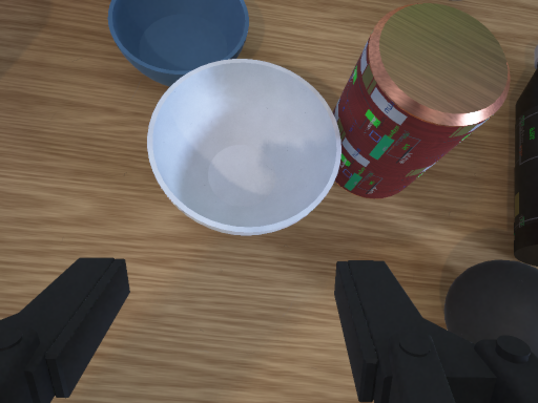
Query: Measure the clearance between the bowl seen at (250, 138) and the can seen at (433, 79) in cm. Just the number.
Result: 0.4
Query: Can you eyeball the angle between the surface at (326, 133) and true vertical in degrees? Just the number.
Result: 11
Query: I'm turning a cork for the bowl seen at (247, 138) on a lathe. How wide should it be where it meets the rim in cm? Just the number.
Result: 10.4
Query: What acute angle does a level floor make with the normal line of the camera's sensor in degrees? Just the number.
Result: 70
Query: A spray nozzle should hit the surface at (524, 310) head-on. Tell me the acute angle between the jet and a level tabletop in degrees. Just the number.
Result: 67
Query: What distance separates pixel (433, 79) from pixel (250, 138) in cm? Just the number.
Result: 13.0
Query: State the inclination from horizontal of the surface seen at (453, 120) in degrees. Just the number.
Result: 46
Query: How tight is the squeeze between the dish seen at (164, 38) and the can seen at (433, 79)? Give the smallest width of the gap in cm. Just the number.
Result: 7.7
